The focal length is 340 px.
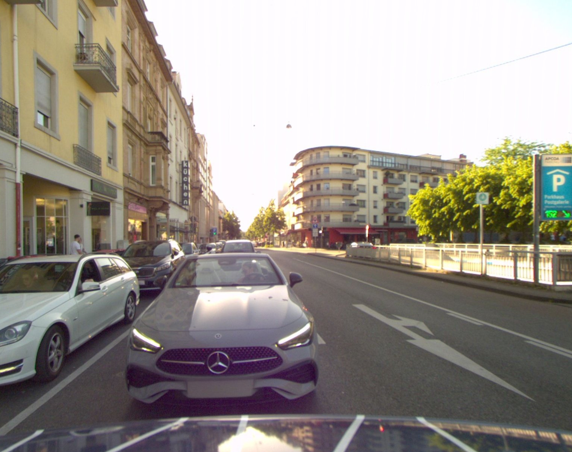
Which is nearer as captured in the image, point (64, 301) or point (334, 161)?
point (64, 301)

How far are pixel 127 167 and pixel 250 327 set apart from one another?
18675mm

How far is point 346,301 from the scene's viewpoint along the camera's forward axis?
9310 millimetres

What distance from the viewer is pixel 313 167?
64067 mm

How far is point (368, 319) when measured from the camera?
725 centimetres

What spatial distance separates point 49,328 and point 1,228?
7.32m

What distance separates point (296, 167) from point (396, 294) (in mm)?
60182

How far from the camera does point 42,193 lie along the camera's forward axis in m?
12.4

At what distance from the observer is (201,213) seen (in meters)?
54.9

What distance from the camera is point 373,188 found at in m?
67.4

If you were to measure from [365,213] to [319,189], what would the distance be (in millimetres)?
10666

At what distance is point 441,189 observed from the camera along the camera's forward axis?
113ft

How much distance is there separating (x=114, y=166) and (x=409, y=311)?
1589 centimetres

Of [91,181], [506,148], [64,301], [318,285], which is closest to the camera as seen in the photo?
[64,301]

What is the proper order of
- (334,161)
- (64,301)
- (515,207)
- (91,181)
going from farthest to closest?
1. (334,161)
2. (515,207)
3. (91,181)
4. (64,301)

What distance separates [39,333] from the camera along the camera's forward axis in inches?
136

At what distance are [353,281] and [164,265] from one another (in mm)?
7534

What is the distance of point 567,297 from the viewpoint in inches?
397

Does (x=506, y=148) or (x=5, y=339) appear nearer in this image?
(x=5, y=339)

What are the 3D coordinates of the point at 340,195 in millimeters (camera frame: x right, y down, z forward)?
(9122, -5202, 63227)

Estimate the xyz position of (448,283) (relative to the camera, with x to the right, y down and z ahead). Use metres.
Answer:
(5.94, 2.19, 13.61)

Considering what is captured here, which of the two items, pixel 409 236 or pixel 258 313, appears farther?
pixel 409 236

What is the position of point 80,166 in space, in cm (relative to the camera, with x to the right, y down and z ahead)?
(-844, -243, 1314)
